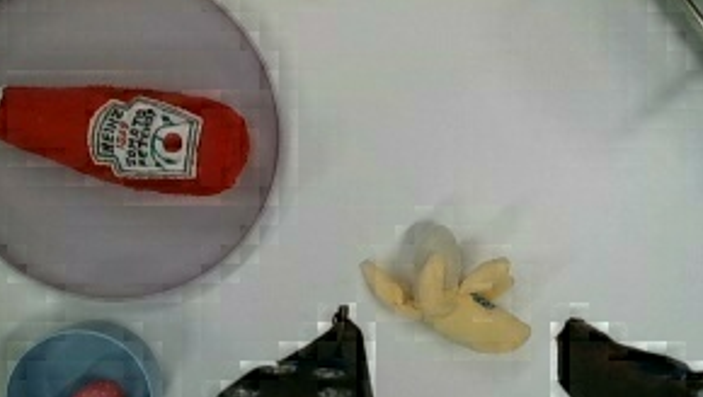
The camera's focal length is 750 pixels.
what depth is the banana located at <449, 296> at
573 millimetres.
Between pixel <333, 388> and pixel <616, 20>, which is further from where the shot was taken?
Pixel <616, 20>.
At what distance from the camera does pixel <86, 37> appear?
565 millimetres.
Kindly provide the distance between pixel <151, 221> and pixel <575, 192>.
332 millimetres.
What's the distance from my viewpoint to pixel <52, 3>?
549 millimetres.
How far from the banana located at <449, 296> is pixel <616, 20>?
254 millimetres.
